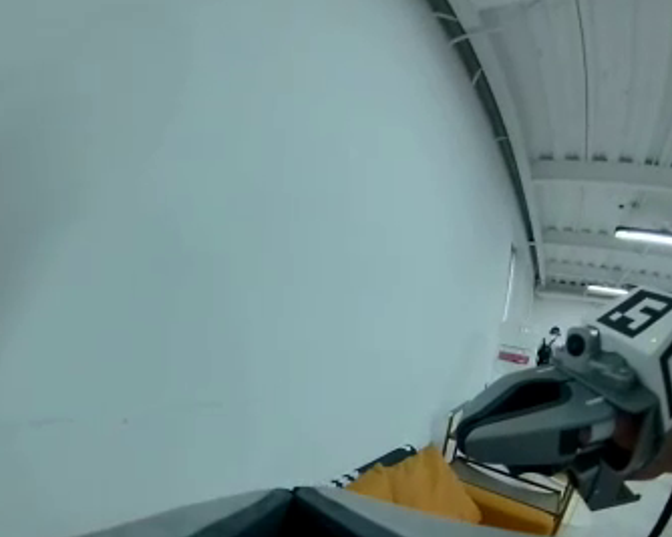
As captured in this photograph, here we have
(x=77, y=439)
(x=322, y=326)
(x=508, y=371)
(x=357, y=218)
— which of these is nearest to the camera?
(x=77, y=439)

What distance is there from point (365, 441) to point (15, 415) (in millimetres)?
945

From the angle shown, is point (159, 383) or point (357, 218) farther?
point (357, 218)

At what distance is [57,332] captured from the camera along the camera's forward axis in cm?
30.6

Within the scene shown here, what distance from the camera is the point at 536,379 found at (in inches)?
8.48

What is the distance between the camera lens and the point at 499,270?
8.036ft

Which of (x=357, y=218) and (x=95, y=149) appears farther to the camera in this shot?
(x=357, y=218)

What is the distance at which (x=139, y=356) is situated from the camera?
15.69 inches

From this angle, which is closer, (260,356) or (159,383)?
(159,383)

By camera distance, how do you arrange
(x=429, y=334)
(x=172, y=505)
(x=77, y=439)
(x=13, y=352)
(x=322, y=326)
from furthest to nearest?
(x=429, y=334) → (x=322, y=326) → (x=172, y=505) → (x=77, y=439) → (x=13, y=352)

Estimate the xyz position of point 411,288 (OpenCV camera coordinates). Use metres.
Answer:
(0.276, 0.068, 1.121)

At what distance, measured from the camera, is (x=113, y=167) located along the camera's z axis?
38.3 centimetres

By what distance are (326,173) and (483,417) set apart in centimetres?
66.3

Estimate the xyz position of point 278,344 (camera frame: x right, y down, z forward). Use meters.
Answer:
(-0.122, 0.162, 0.627)

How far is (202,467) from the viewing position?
1.495 feet

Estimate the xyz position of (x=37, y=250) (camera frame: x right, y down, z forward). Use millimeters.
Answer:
(-382, -48, 295)

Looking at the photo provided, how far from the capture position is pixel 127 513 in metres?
0.33

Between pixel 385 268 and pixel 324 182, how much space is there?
353mm

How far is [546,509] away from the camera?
1.00m

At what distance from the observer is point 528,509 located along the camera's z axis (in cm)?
87.2

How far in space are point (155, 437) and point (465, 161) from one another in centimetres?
181.0

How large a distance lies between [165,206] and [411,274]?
0.87 meters

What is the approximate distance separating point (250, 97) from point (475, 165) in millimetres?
1585
